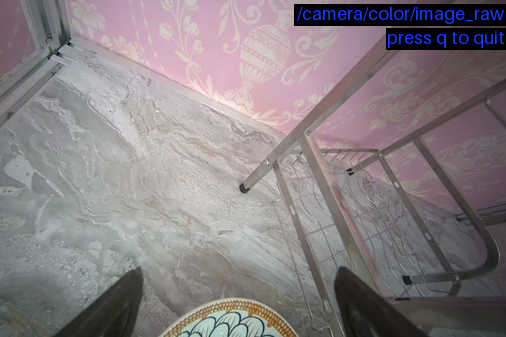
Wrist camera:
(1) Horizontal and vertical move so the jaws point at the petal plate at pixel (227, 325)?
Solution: 0.010 meters to the left, then 0.126 meters down
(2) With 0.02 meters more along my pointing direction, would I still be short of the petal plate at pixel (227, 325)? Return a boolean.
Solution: True
